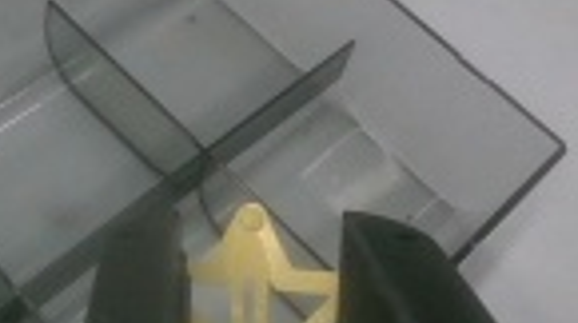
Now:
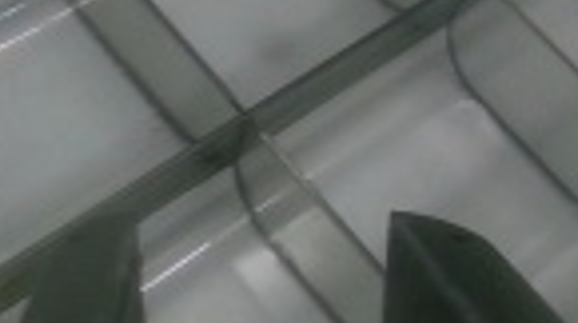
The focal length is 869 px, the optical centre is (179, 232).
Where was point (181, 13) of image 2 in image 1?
out of view
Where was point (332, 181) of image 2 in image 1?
out of view
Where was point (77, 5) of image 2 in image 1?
out of view
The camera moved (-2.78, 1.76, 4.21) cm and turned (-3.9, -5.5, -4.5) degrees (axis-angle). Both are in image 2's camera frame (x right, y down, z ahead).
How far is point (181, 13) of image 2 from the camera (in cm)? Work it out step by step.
In image 1: out of view, so can't triangulate
Estimated depth ~ 18.1 cm
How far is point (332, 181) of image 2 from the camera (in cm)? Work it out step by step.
In image 1: out of view, so can't triangulate
Estimated depth ~ 17.1 cm
